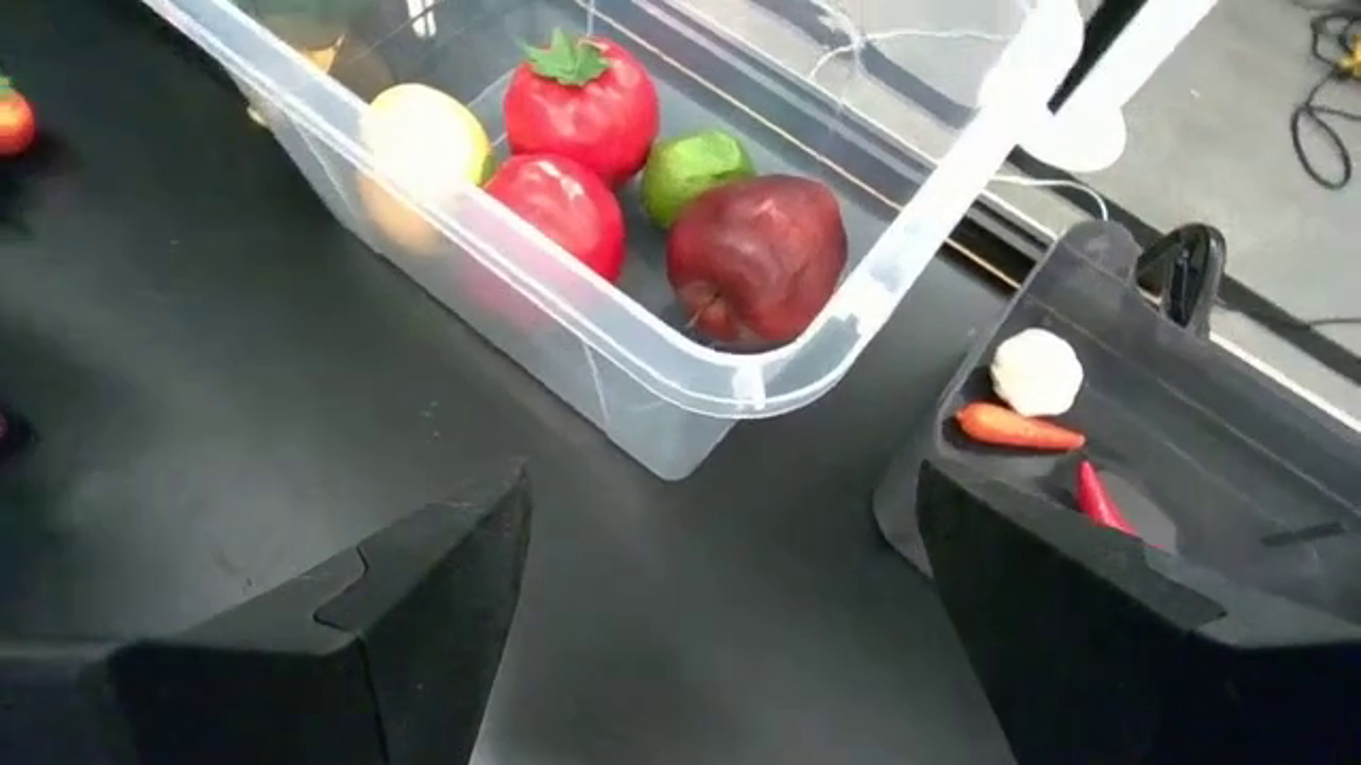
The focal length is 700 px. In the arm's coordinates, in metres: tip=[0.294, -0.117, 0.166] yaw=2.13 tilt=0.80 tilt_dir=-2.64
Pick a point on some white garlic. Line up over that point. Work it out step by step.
White garlic: at (1036, 368)
Going straight down, the gripper lands at: (678, 617)
Error right in the picture ≈ 0.153 m
Error up in the picture ≈ 0.101 m
Picture right, in the arm's axes = (cos(yaw), sin(yaw)) = (cos(2.13), sin(2.13)) = (-0.531, 0.848)
Picture up, in the arm's axes = (-sin(yaw), cos(yaw)) = (-0.848, -0.531)
Move = error right × picture right + error up × picture up = 0.153 × (-0.531, 0.848) + 0.101 × (-0.848, -0.531) = (-0.167, 0.076) m
Target = tip + move = (0.294, -0.117) + (-0.167, 0.076) = (0.127, -0.041) m
Length of the move = √((-0.167)² + 0.076²) = 0.183 m
Already lined up (within 0.02 m)? 0.183 ≥ 0.02, so no
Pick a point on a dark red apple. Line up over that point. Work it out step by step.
Dark red apple: at (758, 232)
Going straight down, the gripper lands at: (678, 617)
Error right in the picture ≈ 0.026 m
Error up in the picture ≈ 0.134 m
Picture right, in the arm's axes = (cos(yaw), sin(yaw)) = (cos(2.13), sin(2.13)) = (-0.531, 0.848)
Picture up, in the arm's axes = (-sin(yaw), cos(yaw)) = (-0.848, -0.531)
Move = error right × picture right + error up × picture up = 0.026 × (-0.531, 0.848) + 0.134 × (-0.848, -0.531) = (-0.127, -0.049) m
Target = tip + move = (0.294, -0.117) + (-0.127, -0.049) = (0.167, -0.166) m
Length of the move = √((-0.127)² + (-0.049)²) = 0.136 m
Already lined up (within 0.02 m)? 0.136 ≥ 0.02, so no
